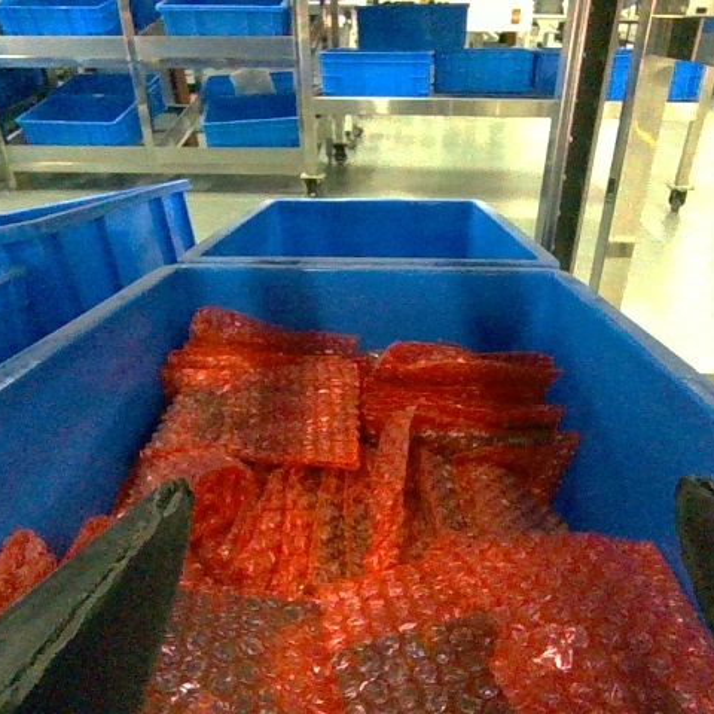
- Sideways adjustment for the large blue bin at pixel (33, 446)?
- left 0.184 meters
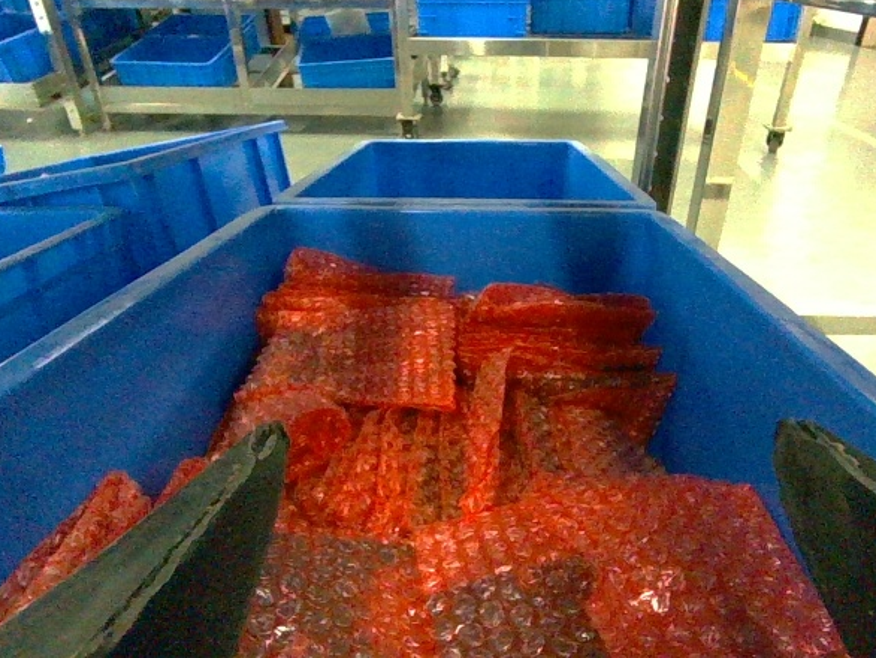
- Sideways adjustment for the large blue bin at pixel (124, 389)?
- left 0.184 meters
